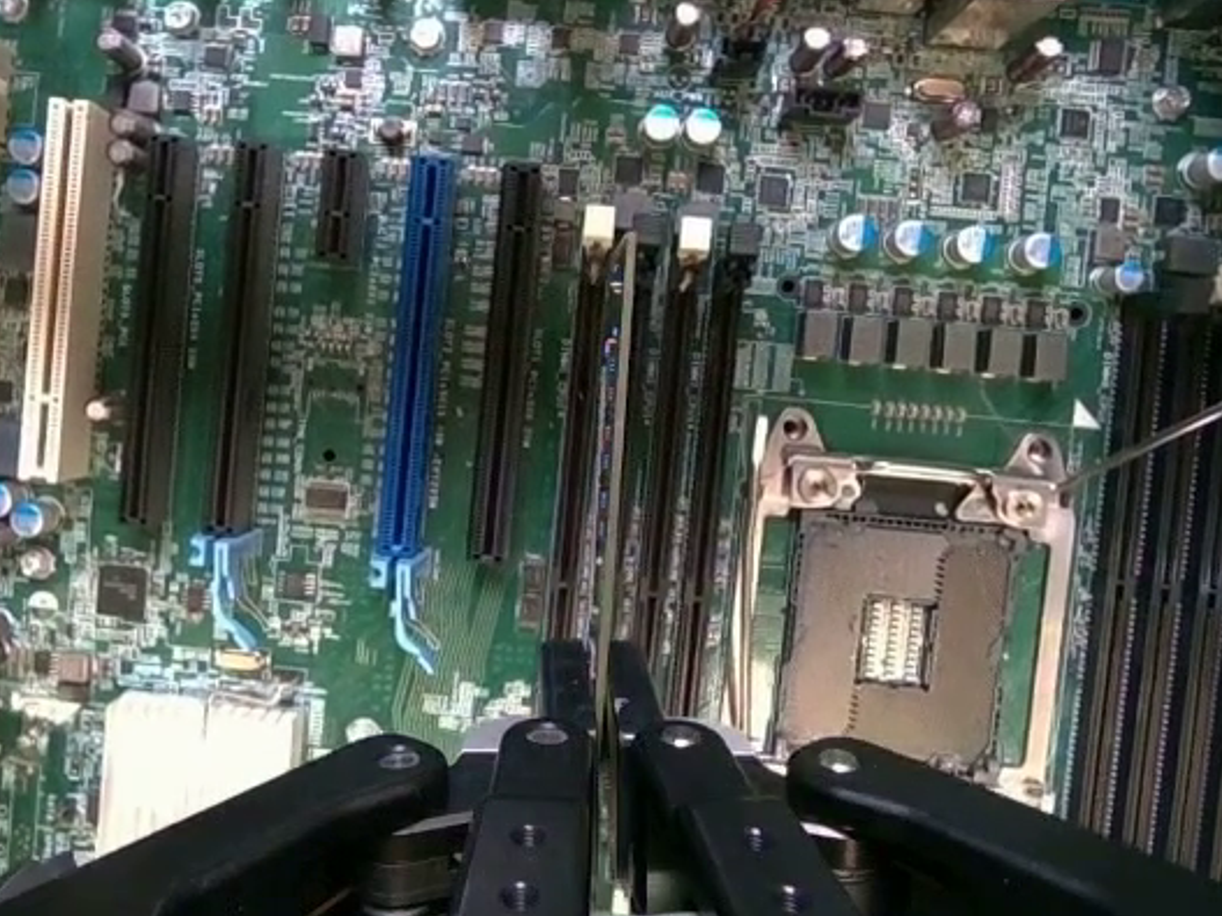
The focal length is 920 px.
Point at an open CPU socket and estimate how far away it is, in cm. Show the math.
Position in the image: (910, 627)
Edge pixels: (788, 594), (1063, 619)
Size in the image = √((1063 - 788)² + (619 - 594)²) = 276 px
Physical size ≈ 6.4 cm
Distance = focal length · physical size / size in the image = 920 · 6.4 / 276 = 21.3 cm
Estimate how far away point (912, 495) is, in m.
0.209
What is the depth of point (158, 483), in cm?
21.2
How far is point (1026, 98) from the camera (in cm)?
20.8
